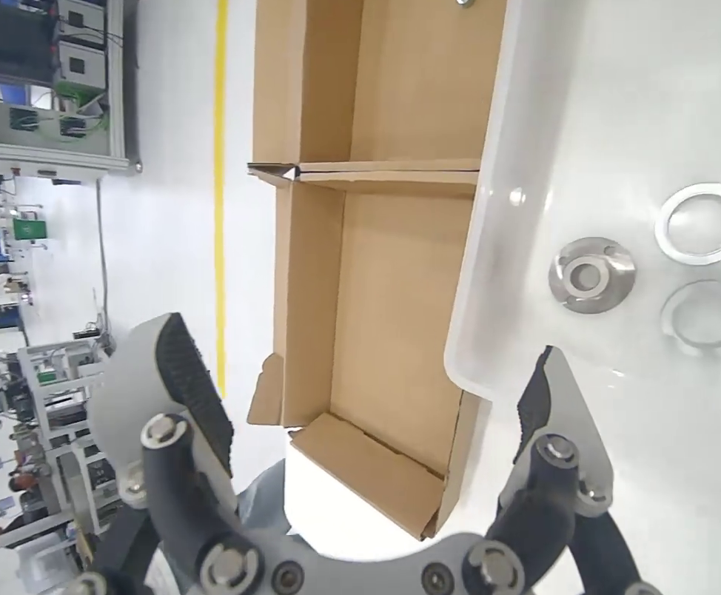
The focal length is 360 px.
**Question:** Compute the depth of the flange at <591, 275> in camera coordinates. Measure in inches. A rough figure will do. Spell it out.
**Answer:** ten inches

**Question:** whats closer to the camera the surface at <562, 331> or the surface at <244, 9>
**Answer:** the surface at <562, 331>

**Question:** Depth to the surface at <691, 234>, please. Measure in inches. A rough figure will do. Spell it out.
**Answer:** nine inches

